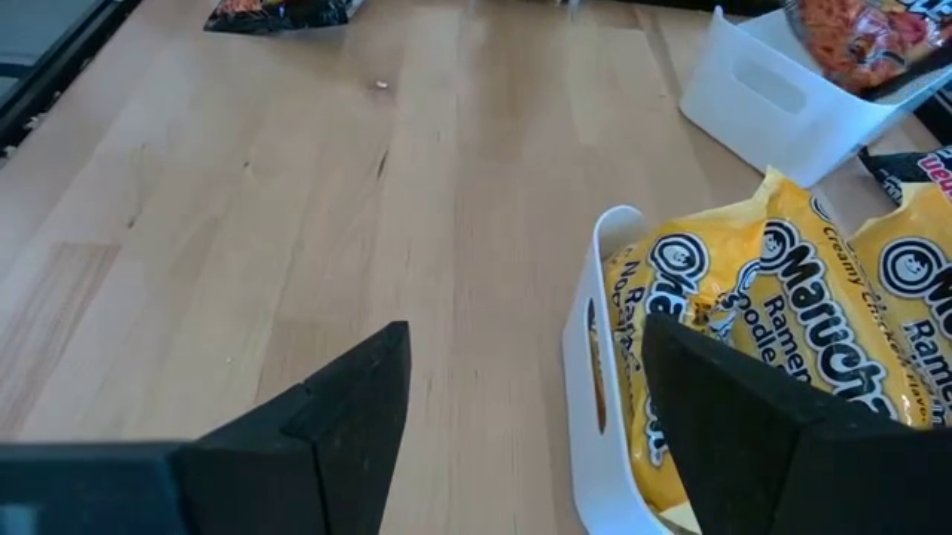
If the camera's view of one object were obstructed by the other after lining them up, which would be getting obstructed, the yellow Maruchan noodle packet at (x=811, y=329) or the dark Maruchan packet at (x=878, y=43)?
the dark Maruchan packet
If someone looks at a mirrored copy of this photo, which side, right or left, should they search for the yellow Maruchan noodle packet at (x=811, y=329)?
left
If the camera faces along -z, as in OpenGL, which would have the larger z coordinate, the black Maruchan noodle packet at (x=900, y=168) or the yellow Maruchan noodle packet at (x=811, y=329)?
the yellow Maruchan noodle packet
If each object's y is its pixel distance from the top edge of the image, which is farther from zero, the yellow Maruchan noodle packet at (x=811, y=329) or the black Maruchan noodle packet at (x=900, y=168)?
the yellow Maruchan noodle packet
